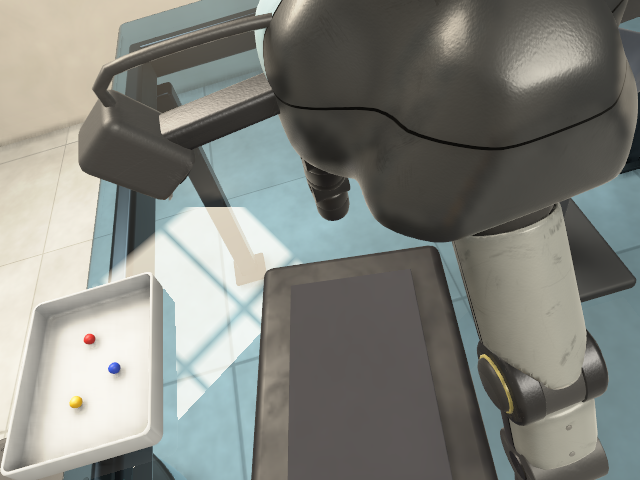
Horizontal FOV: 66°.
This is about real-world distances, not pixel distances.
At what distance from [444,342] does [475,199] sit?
0.275m

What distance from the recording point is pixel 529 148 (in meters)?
0.101

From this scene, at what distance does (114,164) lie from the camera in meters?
0.124

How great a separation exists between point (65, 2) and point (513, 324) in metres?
2.072

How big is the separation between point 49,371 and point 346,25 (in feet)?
1.489

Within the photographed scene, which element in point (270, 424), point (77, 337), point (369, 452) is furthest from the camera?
point (77, 337)

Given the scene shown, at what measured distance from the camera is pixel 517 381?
0.473ft

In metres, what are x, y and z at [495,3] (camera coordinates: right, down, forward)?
(0.033, -0.045, 0.093)

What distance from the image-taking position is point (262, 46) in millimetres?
125

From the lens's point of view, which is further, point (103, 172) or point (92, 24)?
point (92, 24)

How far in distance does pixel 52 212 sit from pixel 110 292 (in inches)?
58.74

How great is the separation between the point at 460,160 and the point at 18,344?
5.290ft

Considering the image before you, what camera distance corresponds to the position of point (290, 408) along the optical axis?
350mm

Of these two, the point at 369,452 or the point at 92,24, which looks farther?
the point at 92,24

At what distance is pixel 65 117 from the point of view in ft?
6.796

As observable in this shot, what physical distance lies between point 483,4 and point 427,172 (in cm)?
3.5

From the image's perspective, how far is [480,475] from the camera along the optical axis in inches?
11.84

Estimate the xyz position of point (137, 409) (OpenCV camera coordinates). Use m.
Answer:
(-0.151, 0.140, 0.407)

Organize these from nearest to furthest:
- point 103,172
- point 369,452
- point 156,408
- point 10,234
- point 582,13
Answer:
1. point 582,13
2. point 103,172
3. point 369,452
4. point 156,408
5. point 10,234

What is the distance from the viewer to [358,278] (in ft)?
1.368

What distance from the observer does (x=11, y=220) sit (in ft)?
5.820

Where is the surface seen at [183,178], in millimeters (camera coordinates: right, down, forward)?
(-37, -17, 135)

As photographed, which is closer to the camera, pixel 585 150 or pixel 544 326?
pixel 585 150
